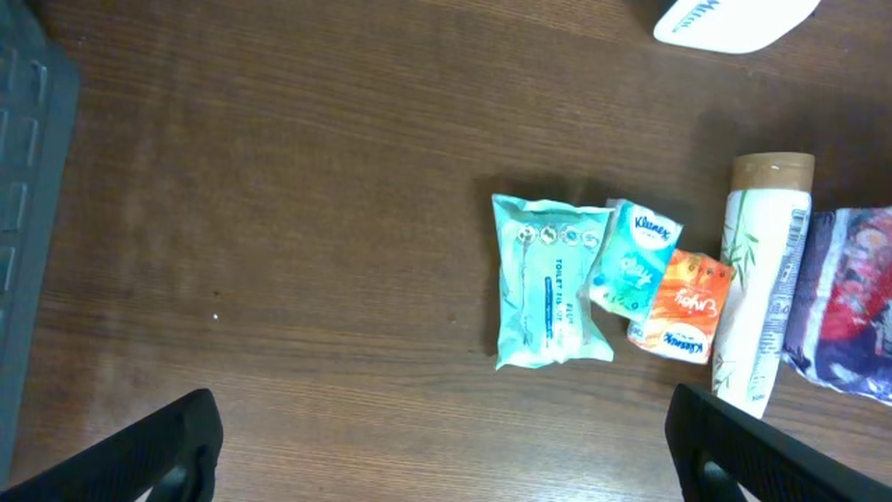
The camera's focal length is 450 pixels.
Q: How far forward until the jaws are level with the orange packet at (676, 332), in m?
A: The orange packet at (676, 332) lies ahead of the gripper tips, along the gripper axis, by 0.196 metres.
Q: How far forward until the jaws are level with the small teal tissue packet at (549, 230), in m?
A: The small teal tissue packet at (549, 230) lies ahead of the gripper tips, along the gripper axis, by 0.210 metres.
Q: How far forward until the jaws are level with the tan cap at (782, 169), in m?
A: The tan cap at (782, 169) lies ahead of the gripper tips, along the gripper axis, by 0.230 metres.
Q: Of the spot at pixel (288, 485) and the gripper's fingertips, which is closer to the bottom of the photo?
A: The spot at pixel (288, 485) is nearer the bottom of the photo than the gripper's fingertips.
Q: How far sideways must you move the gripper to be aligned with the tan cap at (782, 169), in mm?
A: The side offset from the fingertips to the tan cap at (782, 169) works out to 229 millimetres to the right.
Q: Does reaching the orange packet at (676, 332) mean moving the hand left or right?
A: The side of the gripper that the orange packet at (676, 332) is on is the right.
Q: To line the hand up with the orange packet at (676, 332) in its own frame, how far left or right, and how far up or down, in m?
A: To line the gripper up with the orange packet at (676, 332) in its own frame, it should move 0.166 metres to the right and 0.123 metres down.
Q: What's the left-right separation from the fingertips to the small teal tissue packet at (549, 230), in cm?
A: To line the gripper up with the small teal tissue packet at (549, 230), it needs to move 6.9 centimetres to the right.
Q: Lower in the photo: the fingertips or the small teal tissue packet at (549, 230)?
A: The fingertips are lower in the photo.
